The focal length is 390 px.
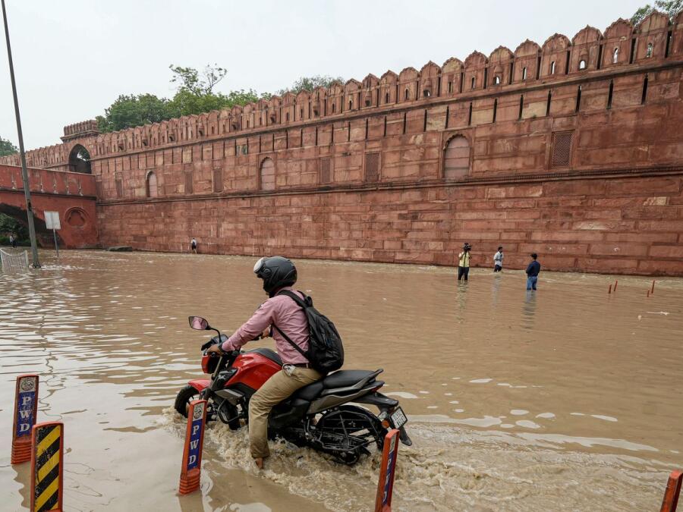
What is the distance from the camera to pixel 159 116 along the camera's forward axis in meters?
44.7

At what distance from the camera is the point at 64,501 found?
7.55ft

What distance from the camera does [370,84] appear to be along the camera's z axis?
2134 centimetres

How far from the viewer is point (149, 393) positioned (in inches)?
155

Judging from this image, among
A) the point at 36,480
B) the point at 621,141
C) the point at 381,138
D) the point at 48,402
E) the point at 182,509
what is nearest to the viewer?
the point at 36,480

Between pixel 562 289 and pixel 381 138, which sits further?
pixel 381 138

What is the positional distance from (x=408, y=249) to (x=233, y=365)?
58.0 feet

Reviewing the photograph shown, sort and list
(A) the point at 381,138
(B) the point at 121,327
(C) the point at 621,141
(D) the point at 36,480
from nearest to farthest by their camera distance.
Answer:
(D) the point at 36,480 → (B) the point at 121,327 → (C) the point at 621,141 → (A) the point at 381,138

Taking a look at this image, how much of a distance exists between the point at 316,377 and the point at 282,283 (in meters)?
0.71

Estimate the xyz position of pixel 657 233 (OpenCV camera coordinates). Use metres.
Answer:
(12.12, -0.88, 14.66)

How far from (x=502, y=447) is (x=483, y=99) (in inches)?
723

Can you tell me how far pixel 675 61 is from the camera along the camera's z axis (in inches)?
566

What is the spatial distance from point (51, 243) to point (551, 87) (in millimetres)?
38620

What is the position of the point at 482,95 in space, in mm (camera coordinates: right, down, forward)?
(6640, -7539, 18079)

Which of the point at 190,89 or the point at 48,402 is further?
the point at 190,89

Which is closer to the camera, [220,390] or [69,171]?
[220,390]

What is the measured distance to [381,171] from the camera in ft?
69.0

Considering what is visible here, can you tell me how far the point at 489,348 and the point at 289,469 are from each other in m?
3.73

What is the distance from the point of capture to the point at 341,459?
2.78 meters

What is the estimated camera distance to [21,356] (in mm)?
4896

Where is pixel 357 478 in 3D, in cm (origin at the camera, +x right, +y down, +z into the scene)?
(11, 152, 263)

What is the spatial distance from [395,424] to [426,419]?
3.62ft

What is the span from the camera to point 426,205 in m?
19.6
